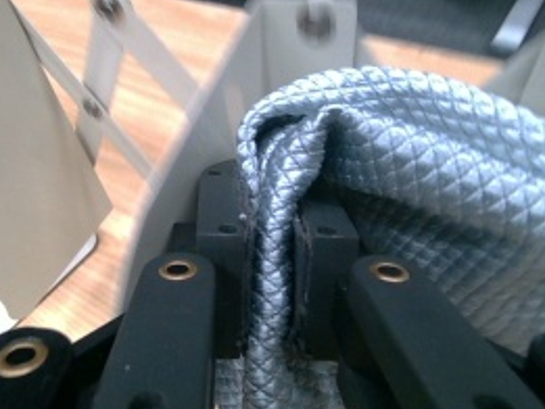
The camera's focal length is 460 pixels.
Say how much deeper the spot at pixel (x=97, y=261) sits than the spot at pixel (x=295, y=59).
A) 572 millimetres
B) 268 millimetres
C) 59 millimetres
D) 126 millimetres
D
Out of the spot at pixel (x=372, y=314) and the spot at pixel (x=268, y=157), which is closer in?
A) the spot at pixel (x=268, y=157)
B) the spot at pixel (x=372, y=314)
B
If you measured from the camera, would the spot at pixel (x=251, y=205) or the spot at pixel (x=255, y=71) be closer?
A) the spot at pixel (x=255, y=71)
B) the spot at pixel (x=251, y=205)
B
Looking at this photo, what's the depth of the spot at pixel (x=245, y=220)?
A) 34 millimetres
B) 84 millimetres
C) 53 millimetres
B
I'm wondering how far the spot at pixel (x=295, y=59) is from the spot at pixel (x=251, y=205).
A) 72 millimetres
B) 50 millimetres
B
